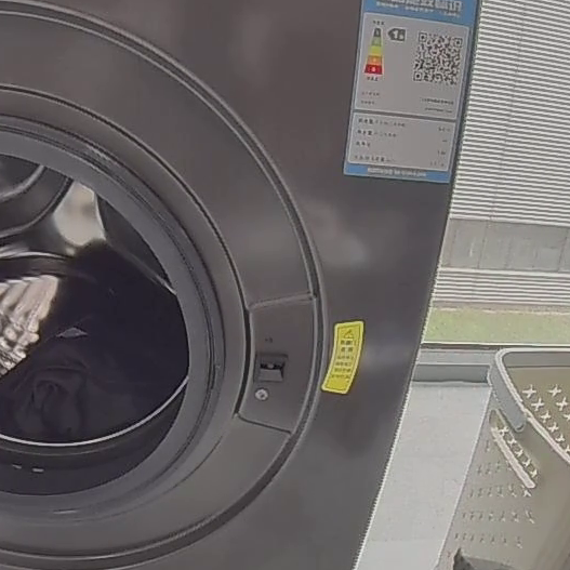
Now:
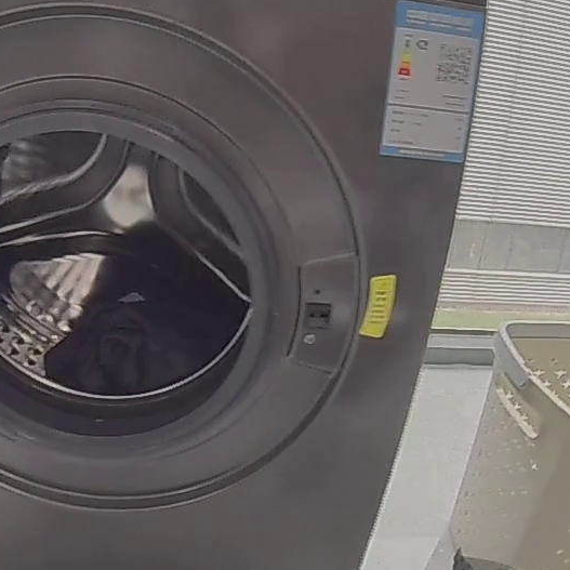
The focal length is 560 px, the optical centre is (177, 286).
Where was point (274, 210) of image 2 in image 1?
[213, 243]
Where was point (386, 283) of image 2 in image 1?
[352, 331]
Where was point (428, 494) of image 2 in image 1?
[416, 530]
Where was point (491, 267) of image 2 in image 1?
[492, 267]
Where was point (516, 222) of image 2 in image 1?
[518, 221]
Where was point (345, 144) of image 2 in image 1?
[299, 163]
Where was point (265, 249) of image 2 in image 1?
[203, 289]
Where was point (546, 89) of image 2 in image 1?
[546, 90]
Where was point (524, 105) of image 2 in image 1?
[521, 101]
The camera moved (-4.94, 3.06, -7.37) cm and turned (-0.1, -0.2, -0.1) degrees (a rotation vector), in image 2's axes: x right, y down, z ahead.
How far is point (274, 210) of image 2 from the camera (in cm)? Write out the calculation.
In image 1: (213, 243)
Lens distortion: small
Corrected for the turn = (213, 243) rotated by (0.1, 0.2, 0.1) degrees = (215, 242)
Disparity in x = 215 - 274 = -59 px
Pixels from centre = 215 - 177 = 38 px
Depth = (focal length · move right - pixels from centre · move ahead) / disparity = (560 · (-4.94) - 38 · (-7.37)) / (-59) = (-2766.4 - (-280.06)) / (-59) = -2486.34 / (-59) = 42.1 cm
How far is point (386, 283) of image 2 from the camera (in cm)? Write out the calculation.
In image 1: (352, 331)
Lens distortion: too large to triangulate
Estimated depth ≈ 43.0 cm
